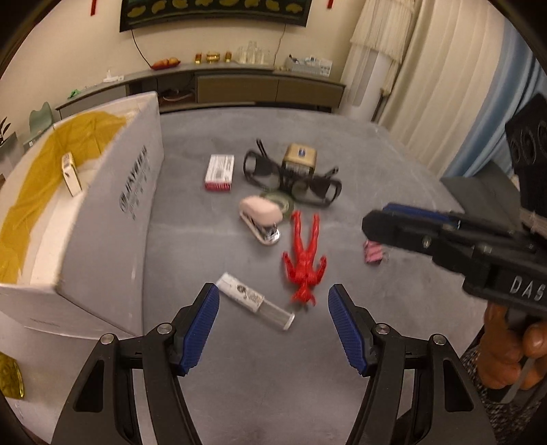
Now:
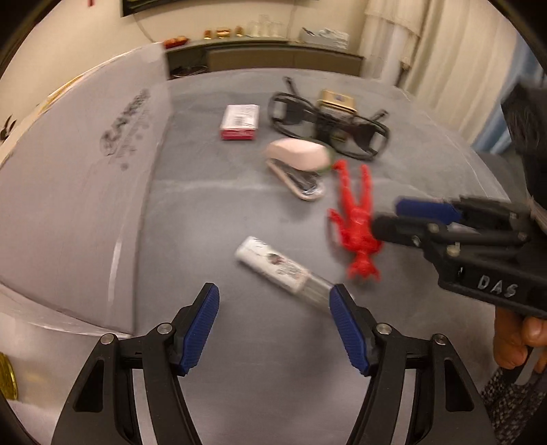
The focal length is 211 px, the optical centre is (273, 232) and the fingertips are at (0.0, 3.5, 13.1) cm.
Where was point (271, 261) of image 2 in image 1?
[240, 290]
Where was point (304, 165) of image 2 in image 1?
[263, 222]
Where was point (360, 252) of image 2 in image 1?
[303, 285]
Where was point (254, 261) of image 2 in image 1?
[228, 290]
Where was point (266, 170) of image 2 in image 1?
[239, 219]
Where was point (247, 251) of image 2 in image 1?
[223, 283]
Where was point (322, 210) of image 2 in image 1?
[278, 252]
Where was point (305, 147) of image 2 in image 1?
[265, 208]
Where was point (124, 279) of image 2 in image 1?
[136, 302]
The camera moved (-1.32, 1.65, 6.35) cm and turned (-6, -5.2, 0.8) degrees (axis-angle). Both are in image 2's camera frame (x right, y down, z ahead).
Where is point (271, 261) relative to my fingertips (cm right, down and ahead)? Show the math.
Match in image 1: (240, 290)
Lens distortion: too large to triangulate
Depth by eye ≈ 13.3 cm
Right of the camera = (x − centre x) × depth ÷ focal length = (271 − 273) × 13.3 ÷ 211 = -0.1 cm
Down from the camera = (y − centre y) × depth ÷ focal length = (261 − 232) × 13.3 ÷ 211 = 1.8 cm
From the fingertips = (right, down, depth) − fingertips = (-0.1, 1.8, 13.3) − (0.0, 3.5, 13.1) = (-0.1, -1.7, 0.2) cm
Between the fingers? maybe
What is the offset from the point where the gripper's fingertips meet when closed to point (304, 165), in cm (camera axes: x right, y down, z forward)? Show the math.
Match in image 1: (263, 222)
Lens distortion: small
Corrected for the turn = (263, 222) rotated by (6, 5.2, -0.8) degrees = (282, 200)
Shift in y = 200 − 165 = 35 px
Pixels from centre = 200 − 232 = -32 px
Depth = (focal length × move down − pixels from centre × move ahead) ÷ shift = (211 × 1.65 − (-32) × 6.35) ÷ 35 = (348.15 − (-203.2)) ÷ 35 = 551.35 ÷ 35 = 15.8 cm
Right of the camera ≈ 2.4 cm
Down from the camera ≈ -5.2 cm
From the fingertips = (right, down, depth) − fingertips = (2.4, -5.2, 15.8) − (0.0, 3.5, 13.1) = (2.4, -8.7, 2.7) cm
Between the fingers? no
